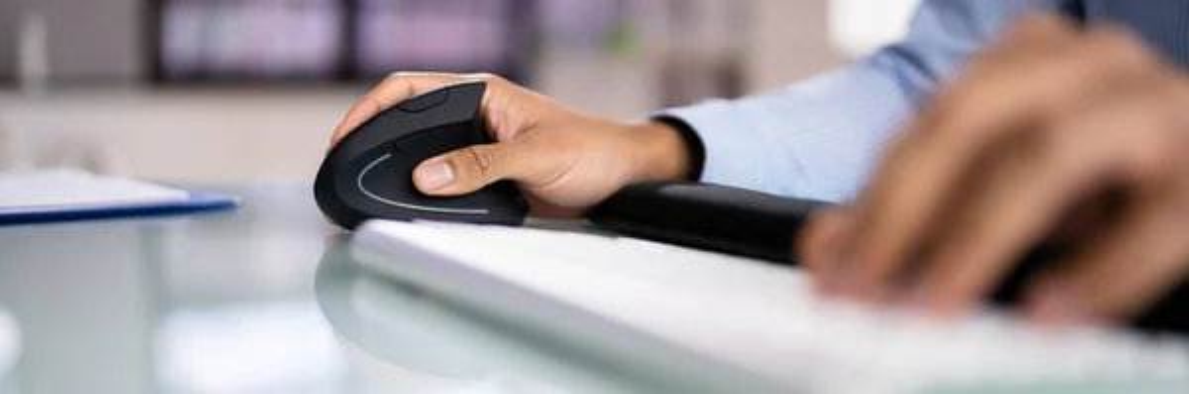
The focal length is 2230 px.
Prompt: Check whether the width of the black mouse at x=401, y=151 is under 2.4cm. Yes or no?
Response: no

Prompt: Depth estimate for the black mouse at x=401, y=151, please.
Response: around 115.7cm

